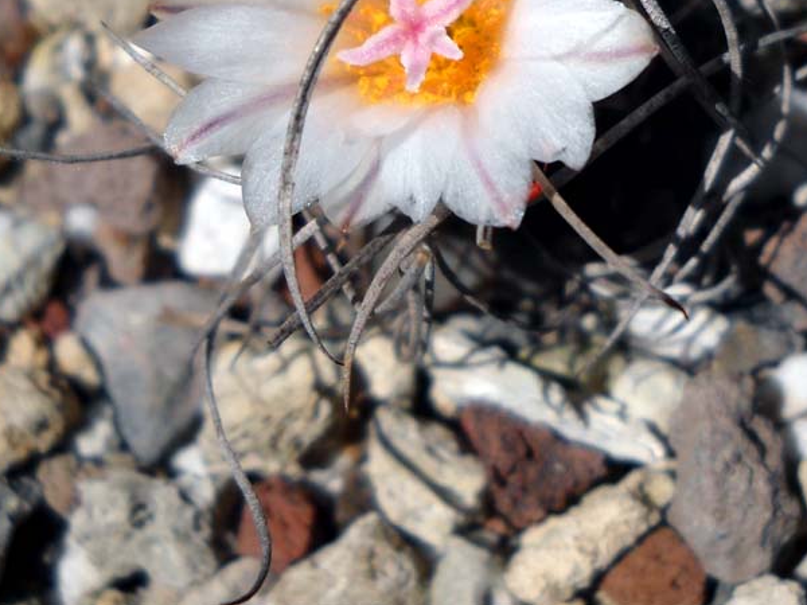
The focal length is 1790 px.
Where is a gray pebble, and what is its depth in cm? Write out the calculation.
Pixel: (148, 359)
Endpoints: (139, 285), (158, 459)
Apparent span = √((158 - 139)² + (459 - 285)²) = 175 px
True span ≈ 1.2 cm
Depth = focal length × true span / apparent span = 1790 × 1.2 / 175 = 12.3 cm
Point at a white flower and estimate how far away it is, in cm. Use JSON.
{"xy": [408, 41], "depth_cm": 10.2}
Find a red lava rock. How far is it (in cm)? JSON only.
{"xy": [529, 465], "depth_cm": 11.8}
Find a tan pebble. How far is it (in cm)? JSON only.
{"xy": [8, 417], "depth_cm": 12.3}
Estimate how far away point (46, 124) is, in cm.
14.0
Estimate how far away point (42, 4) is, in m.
0.141
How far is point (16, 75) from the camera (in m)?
0.142
